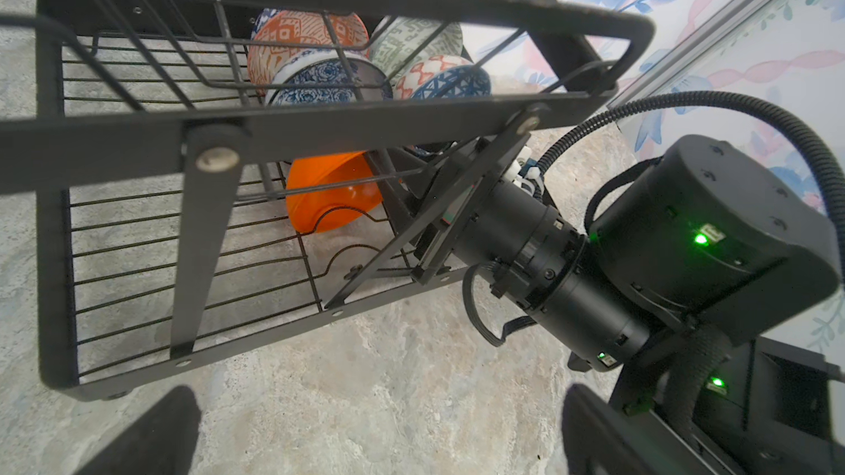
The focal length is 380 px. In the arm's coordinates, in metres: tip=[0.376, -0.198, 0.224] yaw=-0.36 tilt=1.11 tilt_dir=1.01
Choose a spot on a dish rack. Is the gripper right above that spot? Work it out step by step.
Dish rack: at (152, 154)
Where the gripper would land: (257, 448)
Error right in the picture ≈ -0.059 m
Error up in the picture ≈ 0.034 m
Picture right, in the arm's axes = (cos(yaw), sin(yaw)) = (cos(-0.36), sin(-0.36)) = (0.936, -0.352)
Picture up, in the arm's axes = (-sin(yaw), cos(yaw)) = (0.352, 0.936)
Move = error right × picture right + error up × picture up = -0.059 × (0.936, -0.352) + 0.034 × (0.352, 0.936) = (-0.043, 0.053) m
Goal = tip + move = (0.376, -0.198) + (-0.043, 0.053) = (0.333, -0.145) m
Distance to move = √((-0.043)² + 0.053²) = 0.068 m
Lined up (within 0.02 m)? 0.068 ≥ 0.02, so no
